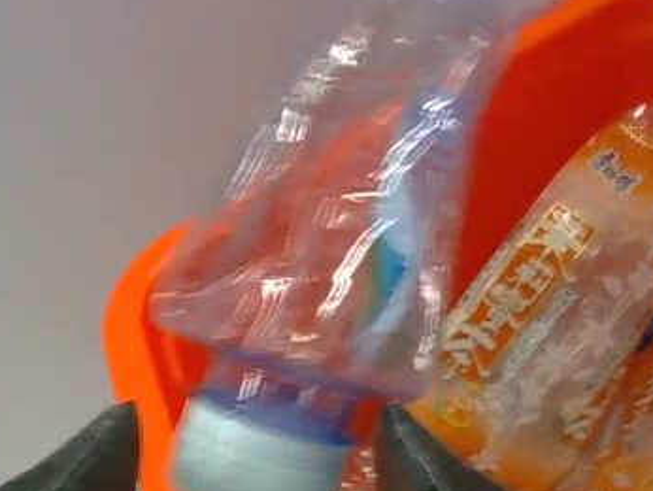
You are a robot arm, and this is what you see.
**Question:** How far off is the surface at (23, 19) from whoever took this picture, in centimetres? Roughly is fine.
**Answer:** 38 cm.

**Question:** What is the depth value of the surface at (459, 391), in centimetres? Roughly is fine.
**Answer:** 32 cm.

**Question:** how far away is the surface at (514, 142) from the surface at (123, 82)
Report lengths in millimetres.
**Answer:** 216 mm.

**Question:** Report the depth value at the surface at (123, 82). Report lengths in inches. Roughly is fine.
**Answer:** 17 in.

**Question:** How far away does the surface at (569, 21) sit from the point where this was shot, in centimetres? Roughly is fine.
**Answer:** 34 cm.

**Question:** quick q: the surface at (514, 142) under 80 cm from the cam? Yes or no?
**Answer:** Yes.

